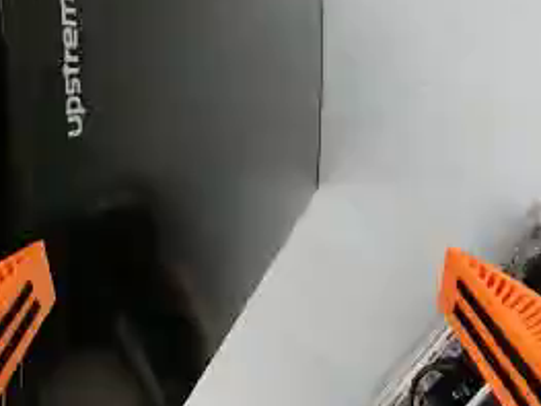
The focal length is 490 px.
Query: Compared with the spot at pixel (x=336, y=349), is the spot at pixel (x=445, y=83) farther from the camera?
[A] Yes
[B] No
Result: [B] No
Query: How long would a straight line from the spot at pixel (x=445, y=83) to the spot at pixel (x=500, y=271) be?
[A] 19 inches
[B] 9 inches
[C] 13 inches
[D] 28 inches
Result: [C] 13 inches
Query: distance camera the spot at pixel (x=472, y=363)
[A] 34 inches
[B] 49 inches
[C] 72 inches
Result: [A] 34 inches
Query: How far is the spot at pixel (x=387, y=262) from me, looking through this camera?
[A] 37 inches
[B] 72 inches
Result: [A] 37 inches
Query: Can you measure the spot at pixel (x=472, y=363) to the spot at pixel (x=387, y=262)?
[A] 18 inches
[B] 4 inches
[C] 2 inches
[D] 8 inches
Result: [D] 8 inches
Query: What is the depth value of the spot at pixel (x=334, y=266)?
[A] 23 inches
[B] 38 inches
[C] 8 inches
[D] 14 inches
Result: [B] 38 inches
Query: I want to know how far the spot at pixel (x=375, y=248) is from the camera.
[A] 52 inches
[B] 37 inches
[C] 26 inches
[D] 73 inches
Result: [B] 37 inches
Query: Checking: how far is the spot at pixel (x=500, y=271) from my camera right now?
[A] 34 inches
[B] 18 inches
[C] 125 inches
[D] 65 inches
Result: [A] 34 inches
